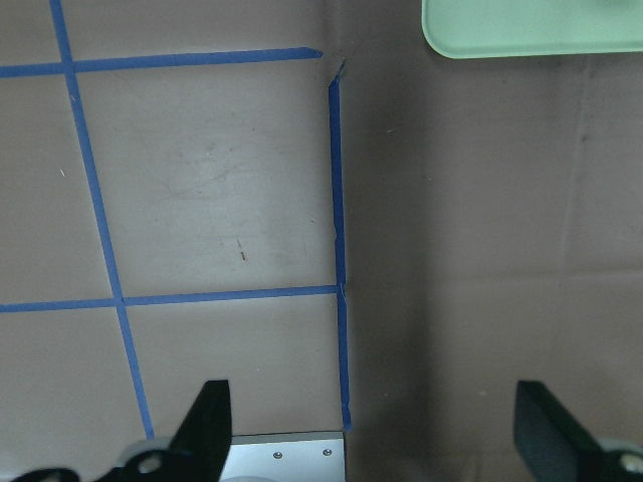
### How far off is point <224, 342> from whoever took this picture? (Unit: inches)
20.6 in

### Relative to the camera, is point <203, 144> nearer than point <65, 458>?
yes

### distance camera point <193, 265>
(Unit: inches)
19.3 in

### Along the viewing direction, how far away is point <254, 189>? (Unit: inches)
18.4 in

### Along the viewing direction, how far away is point <290, 116>? (Unit: inches)
17.6 in

